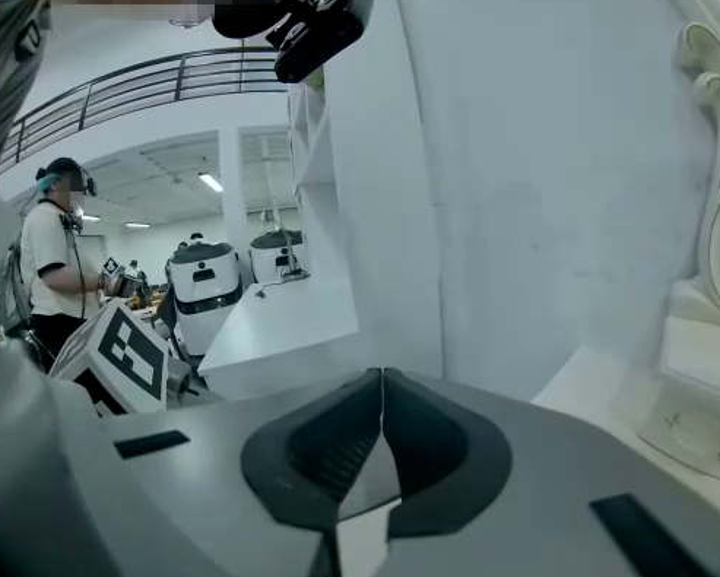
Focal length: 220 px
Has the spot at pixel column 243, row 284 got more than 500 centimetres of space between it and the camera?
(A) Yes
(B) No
B
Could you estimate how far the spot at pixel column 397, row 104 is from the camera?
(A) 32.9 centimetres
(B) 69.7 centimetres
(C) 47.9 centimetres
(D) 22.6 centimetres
C
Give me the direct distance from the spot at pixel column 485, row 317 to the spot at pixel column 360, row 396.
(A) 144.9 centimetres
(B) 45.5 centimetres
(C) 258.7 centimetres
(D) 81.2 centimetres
B
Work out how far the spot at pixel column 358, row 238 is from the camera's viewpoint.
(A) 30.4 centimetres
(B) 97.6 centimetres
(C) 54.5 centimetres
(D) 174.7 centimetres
C
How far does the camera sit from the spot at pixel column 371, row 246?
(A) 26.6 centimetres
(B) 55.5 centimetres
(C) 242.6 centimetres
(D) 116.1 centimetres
B
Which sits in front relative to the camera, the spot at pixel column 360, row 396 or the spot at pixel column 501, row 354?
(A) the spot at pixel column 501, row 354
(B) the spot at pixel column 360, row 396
B
